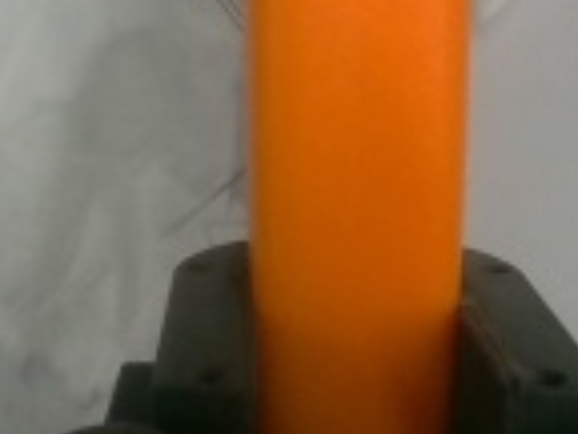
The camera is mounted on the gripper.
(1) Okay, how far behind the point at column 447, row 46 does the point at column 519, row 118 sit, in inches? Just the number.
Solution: 4.1
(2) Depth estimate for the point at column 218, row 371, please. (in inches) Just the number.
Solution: 3.1
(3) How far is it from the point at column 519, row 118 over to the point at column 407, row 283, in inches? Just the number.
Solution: 4.4
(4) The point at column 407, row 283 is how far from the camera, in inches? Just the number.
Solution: 3.4
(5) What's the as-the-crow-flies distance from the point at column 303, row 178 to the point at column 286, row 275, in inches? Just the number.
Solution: 0.4
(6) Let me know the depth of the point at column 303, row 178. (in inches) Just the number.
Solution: 3.4
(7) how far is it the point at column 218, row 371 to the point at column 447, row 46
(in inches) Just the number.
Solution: 1.5
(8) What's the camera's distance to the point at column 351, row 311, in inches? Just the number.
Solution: 3.4
